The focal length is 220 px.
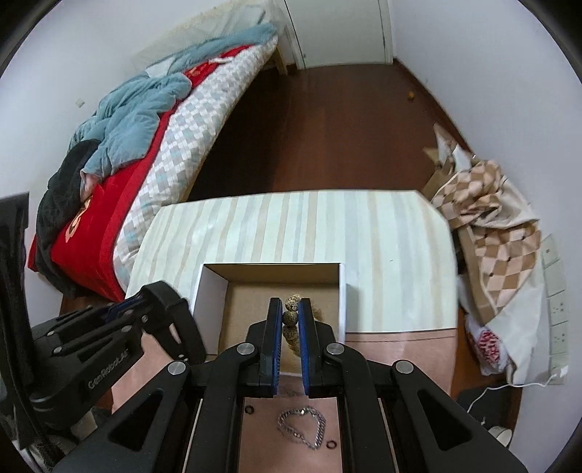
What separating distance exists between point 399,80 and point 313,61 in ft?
2.716

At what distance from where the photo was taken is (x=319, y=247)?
1.041ft

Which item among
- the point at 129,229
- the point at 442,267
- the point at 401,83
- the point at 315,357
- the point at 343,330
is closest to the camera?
the point at 315,357

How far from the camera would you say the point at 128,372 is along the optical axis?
0.296 metres

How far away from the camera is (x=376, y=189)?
0.859 meters

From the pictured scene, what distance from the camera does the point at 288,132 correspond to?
1.152 metres

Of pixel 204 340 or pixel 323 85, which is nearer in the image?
pixel 204 340

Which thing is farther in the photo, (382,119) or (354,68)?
(354,68)

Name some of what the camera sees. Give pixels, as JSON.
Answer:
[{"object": "bead bracelet", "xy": [292, 309]}]

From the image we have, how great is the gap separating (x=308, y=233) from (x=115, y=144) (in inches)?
27.84

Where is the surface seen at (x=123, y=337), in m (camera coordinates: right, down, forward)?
(-0.089, 0.049, 0.089)

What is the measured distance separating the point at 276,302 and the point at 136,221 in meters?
0.477

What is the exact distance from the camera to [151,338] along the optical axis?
318mm

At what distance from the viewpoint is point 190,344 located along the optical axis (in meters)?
0.177

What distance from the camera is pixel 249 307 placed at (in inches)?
11.91

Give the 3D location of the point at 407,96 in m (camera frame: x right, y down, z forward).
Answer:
(0.799, -1.016, 1.108)

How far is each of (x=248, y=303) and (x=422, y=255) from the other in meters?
0.251

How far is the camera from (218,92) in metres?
0.690
